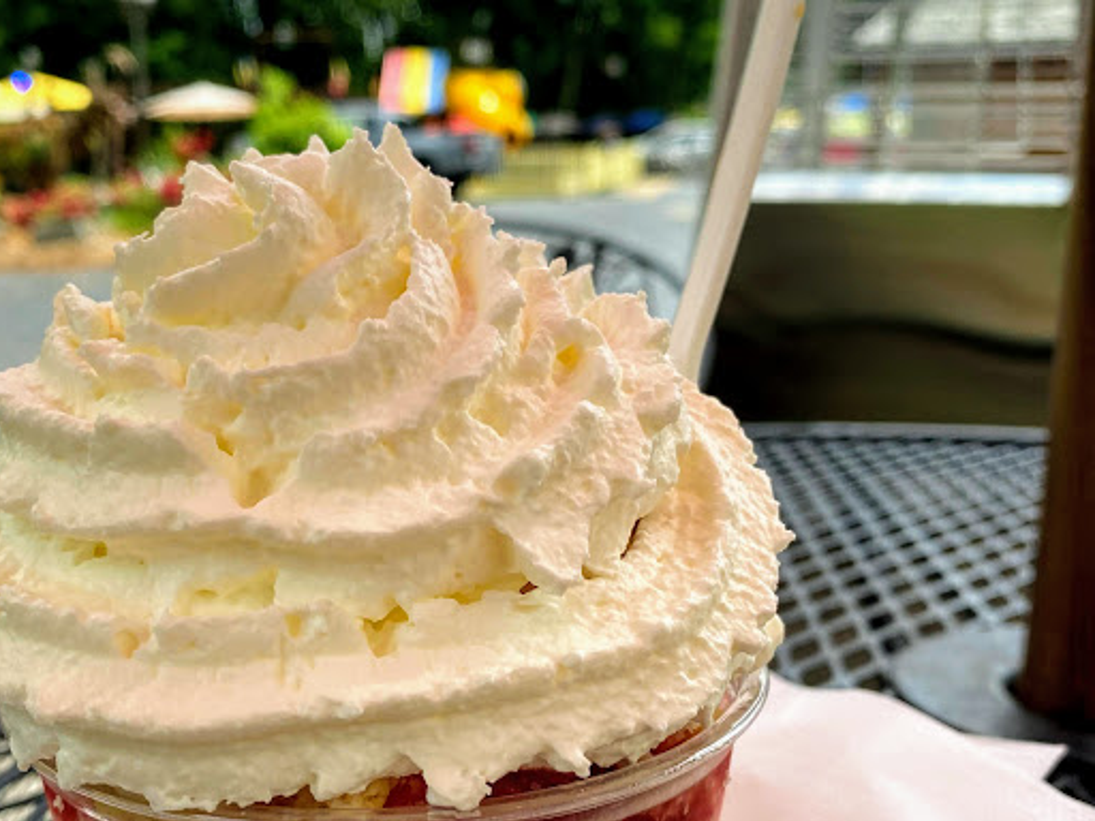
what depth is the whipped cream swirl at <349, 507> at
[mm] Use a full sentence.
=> In this image, the depth of the whipped cream swirl at <349, 507> is roughly 265 millimetres.
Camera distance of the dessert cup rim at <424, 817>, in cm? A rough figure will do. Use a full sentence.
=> From where the picture was taken, the dessert cup rim at <424, 817> is about 26 centimetres away.
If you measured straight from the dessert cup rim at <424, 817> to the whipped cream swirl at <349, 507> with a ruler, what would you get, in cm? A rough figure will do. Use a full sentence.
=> Measured in 3D, the distance from the dessert cup rim at <424, 817> to the whipped cream swirl at <349, 507> is 4 centimetres.
